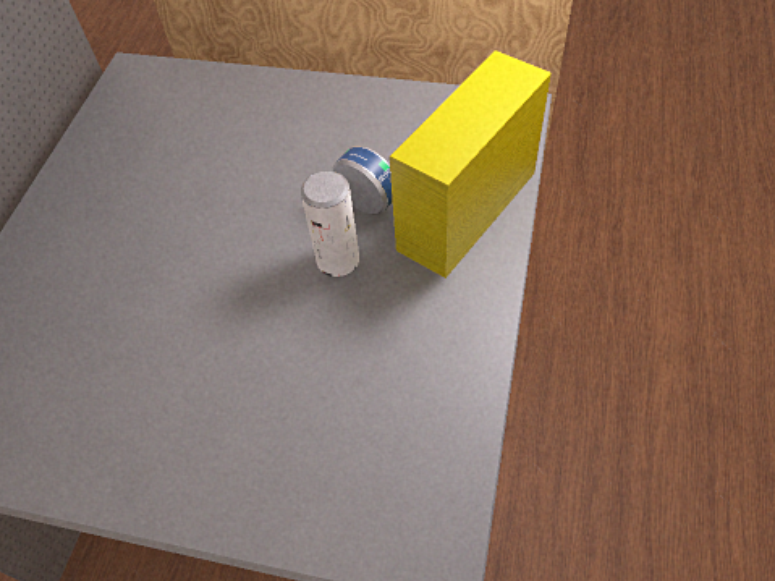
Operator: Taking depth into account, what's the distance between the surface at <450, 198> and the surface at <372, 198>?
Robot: 16.0 cm.
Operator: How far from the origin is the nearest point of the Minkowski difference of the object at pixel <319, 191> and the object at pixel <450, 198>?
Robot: 4.6 cm.
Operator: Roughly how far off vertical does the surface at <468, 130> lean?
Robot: 90 degrees.
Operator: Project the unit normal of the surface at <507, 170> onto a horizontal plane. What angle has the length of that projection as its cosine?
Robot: 0 degrees.
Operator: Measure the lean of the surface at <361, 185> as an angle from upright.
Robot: 0 degrees.
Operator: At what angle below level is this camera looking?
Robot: 55 degrees.
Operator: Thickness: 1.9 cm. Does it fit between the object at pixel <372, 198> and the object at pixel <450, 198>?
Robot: Yes.
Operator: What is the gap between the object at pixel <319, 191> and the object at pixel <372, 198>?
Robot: 5.2 cm.
